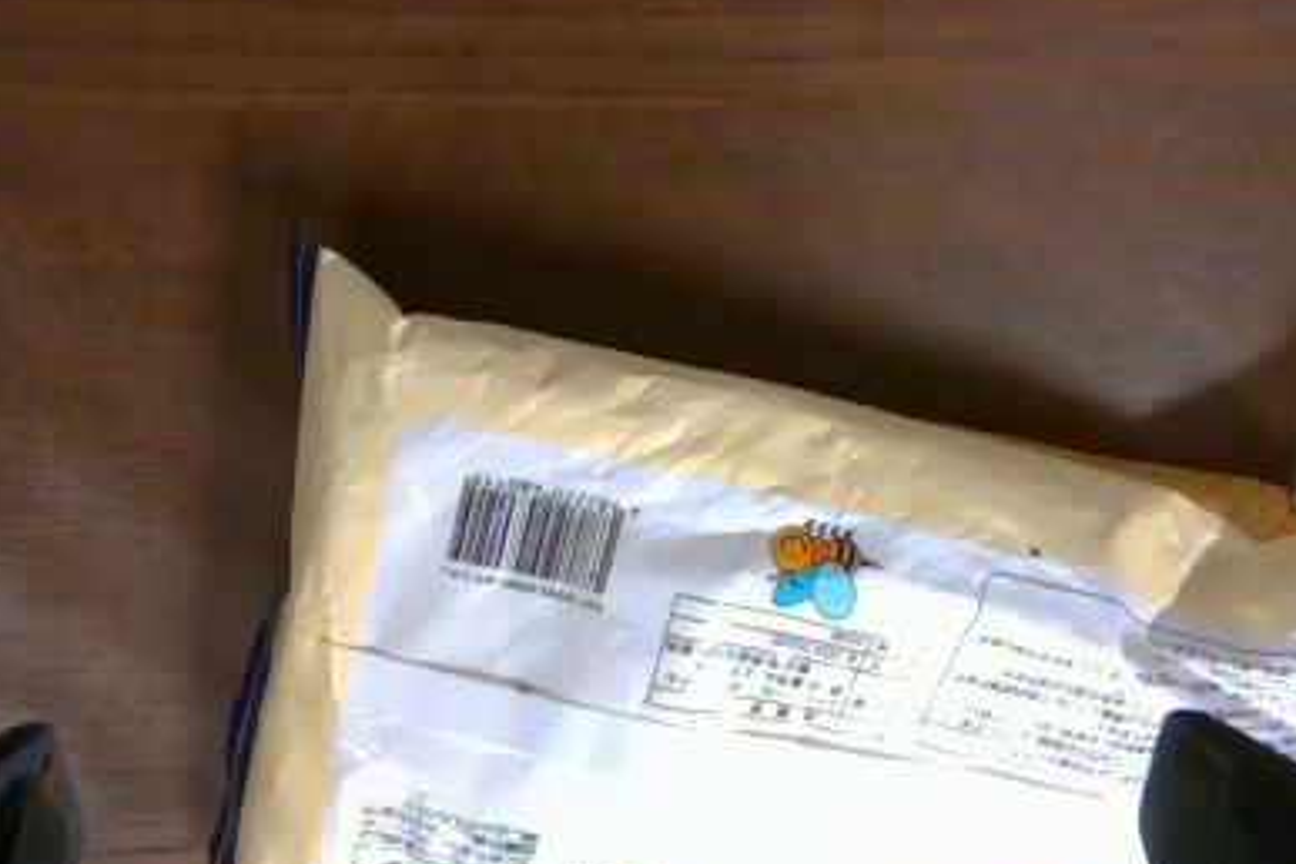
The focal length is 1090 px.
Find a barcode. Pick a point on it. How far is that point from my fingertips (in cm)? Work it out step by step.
Where the fingertips would meet: pixel (610, 779), depth ≈ 9.5 cm
Barcode: pixel (537, 530), depth ≈ 16.5 cm
Ahead = object depth - fingertip depth = 16.5 - 9.5 = 7.0 cm
Right of the fingertips ≈ -1.2 cm
Down from the fingertips ≈ -1.3 cm
Total distance = sqrt(ahead^2 + right^2 + down^2) = sqrt(7.0^2 + (-1.2)^2 + (-1.3)^2) = 7.2 cm
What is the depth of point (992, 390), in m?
0.20
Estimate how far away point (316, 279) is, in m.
0.16
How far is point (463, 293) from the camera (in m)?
0.19
